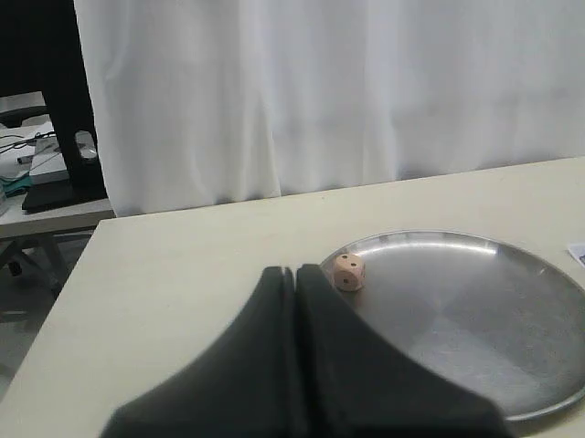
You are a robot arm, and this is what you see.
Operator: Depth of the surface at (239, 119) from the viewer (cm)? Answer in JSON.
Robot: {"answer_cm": 62.9}
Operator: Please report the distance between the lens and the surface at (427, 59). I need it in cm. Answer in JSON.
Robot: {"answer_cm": 64.2}
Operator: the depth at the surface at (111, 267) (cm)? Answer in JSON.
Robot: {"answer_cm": 54.9}
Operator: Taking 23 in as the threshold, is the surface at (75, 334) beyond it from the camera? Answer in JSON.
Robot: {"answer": false}
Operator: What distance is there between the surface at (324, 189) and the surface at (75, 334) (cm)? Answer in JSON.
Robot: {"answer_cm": 40.4}
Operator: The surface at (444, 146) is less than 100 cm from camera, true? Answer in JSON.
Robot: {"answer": true}
